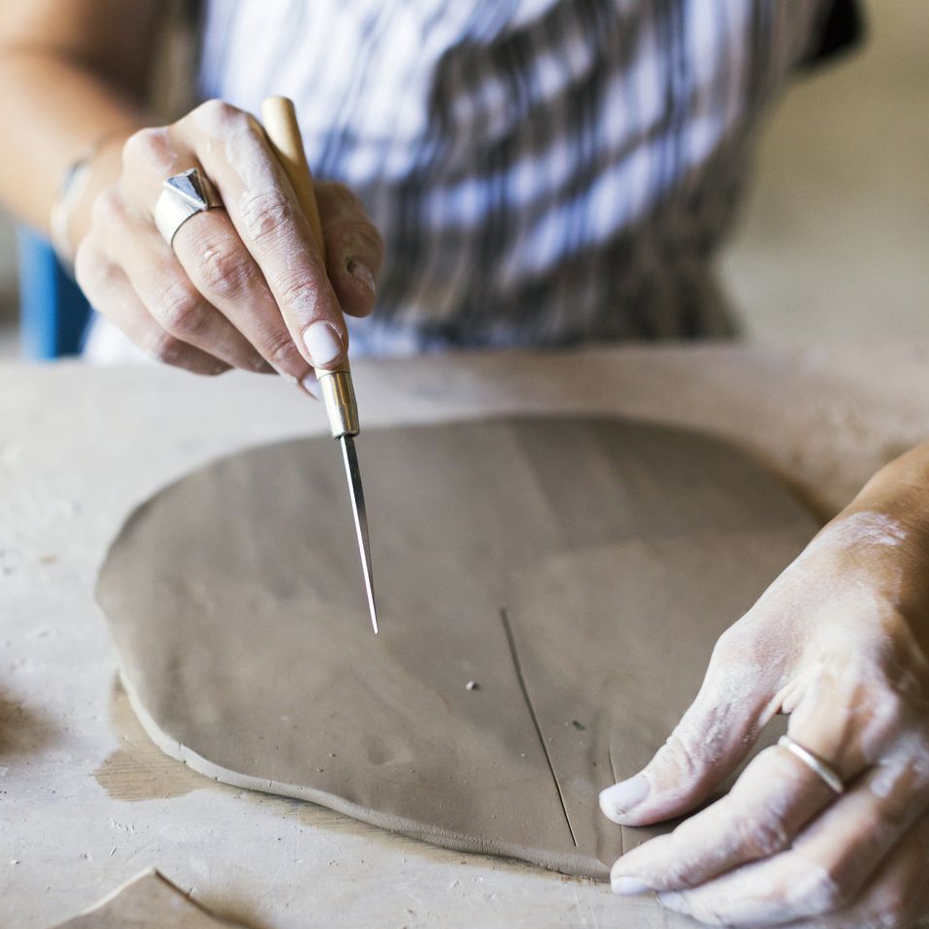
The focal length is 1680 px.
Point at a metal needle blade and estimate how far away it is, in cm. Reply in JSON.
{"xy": [359, 521], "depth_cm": 50.6}
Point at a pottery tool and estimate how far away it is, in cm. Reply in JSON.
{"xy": [343, 372], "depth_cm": 48.4}
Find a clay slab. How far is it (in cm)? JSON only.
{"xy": [466, 604], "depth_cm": 55.2}
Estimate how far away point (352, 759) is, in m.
0.489
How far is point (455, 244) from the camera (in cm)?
70.7
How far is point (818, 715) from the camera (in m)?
0.439
